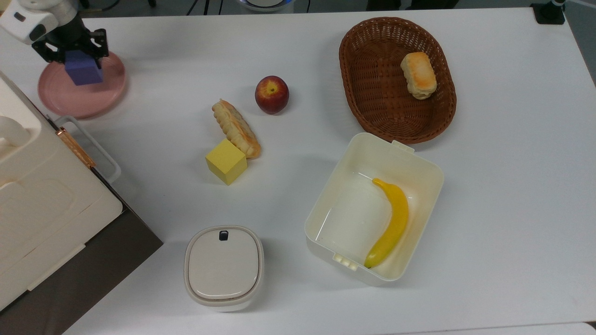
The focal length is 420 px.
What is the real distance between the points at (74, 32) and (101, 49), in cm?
8.3
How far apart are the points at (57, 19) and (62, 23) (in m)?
0.013
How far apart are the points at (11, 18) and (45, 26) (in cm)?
5.1
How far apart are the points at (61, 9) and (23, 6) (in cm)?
5.6
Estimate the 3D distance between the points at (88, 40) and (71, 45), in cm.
3.7
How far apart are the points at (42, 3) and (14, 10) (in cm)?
6.2
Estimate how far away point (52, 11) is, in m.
0.707
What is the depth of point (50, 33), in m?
0.761
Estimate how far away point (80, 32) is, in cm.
79.6
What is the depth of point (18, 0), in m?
0.689
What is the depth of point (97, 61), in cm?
89.6
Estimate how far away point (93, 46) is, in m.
0.879
